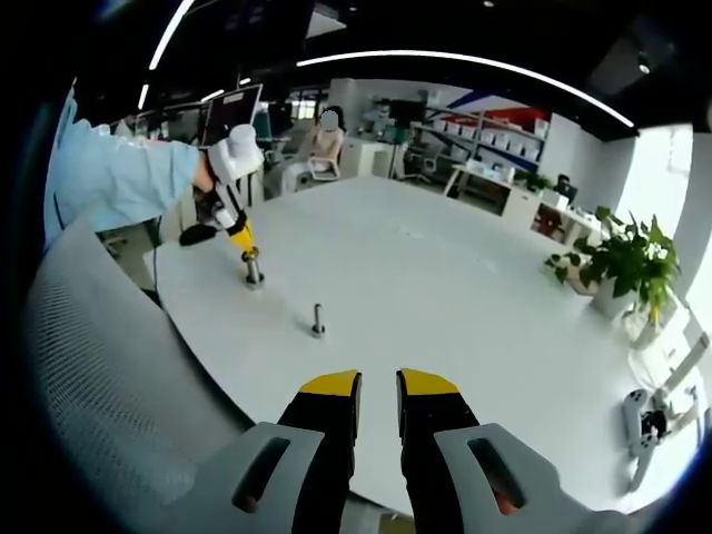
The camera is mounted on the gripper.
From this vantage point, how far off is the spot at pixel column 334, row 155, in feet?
~7.5 ft.
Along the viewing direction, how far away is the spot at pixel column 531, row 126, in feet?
~11.7 ft.
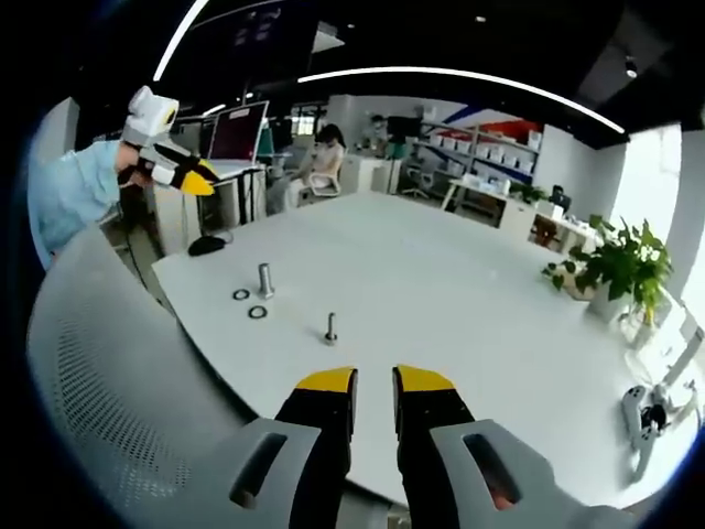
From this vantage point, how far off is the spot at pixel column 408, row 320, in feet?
~1.4 ft.
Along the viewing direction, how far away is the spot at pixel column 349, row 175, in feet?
~12.0 ft.
